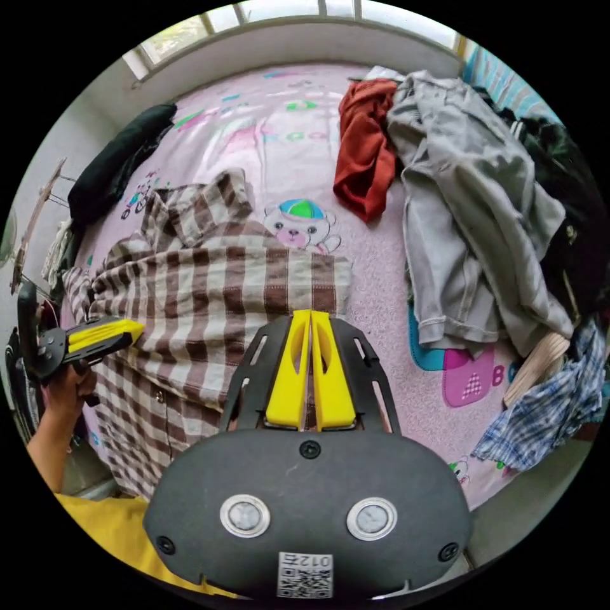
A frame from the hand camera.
**Is it the point at x=177, y=265 or the point at x=248, y=373 that's farther from the camera? Answer in a sentence.**
Measured from the camera, the farther of the point at x=177, y=265 and the point at x=248, y=373 is the point at x=177, y=265.

**How much distance separates the camera from the point at x=415, y=399? Use a full sentence.**
The distance from the camera to the point at x=415, y=399 comes out to 7.8 inches.

**Distance from camera: which is greater, the point at x=211, y=172 or the point at x=417, y=281? Answer in a sentence.**
Of the pair the point at x=211, y=172 and the point at x=417, y=281, the one farther out is the point at x=211, y=172.

